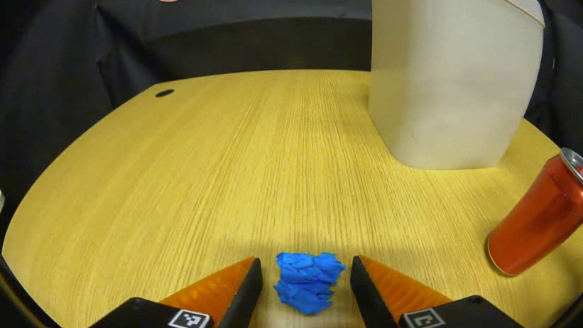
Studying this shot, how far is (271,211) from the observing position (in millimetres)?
193

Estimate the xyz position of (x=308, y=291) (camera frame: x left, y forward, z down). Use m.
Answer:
(-0.009, 0.121, 0.090)

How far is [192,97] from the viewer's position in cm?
46.8

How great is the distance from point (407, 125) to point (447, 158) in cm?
7.1

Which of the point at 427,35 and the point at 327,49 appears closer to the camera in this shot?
the point at 427,35

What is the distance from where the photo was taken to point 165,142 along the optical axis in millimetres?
306

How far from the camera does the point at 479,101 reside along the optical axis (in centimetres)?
16.0

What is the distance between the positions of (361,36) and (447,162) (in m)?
0.490

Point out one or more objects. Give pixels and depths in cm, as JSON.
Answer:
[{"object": "garbage bin", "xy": [452, 66], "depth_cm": 14.4}, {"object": "wooden desktop", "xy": [198, 179], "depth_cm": 23.0}]

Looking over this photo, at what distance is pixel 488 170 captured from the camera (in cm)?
21.6

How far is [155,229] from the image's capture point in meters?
0.177

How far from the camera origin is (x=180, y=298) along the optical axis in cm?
8.7

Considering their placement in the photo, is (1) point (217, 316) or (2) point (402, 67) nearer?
(1) point (217, 316)

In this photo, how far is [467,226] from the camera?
0.156 metres

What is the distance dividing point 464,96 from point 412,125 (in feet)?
0.213

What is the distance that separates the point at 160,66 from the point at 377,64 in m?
0.642

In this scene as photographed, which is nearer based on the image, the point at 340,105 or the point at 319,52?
the point at 340,105

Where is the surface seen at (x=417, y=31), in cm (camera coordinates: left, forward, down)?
(-10.4, 14.1, -13.1)
